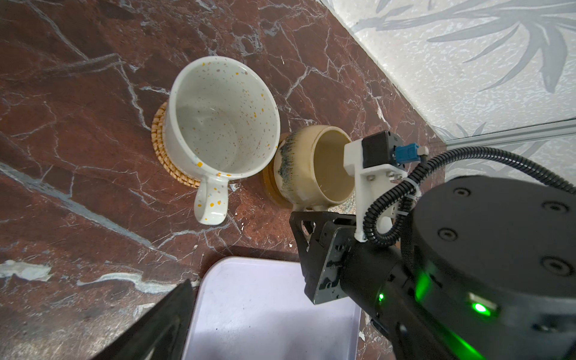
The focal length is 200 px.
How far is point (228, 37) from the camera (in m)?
0.268
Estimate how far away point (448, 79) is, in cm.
53.2
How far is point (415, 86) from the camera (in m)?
0.574
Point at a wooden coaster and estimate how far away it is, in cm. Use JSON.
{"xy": [270, 190], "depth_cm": 28.2}
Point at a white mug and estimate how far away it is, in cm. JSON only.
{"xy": [221, 118], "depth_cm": 24.0}
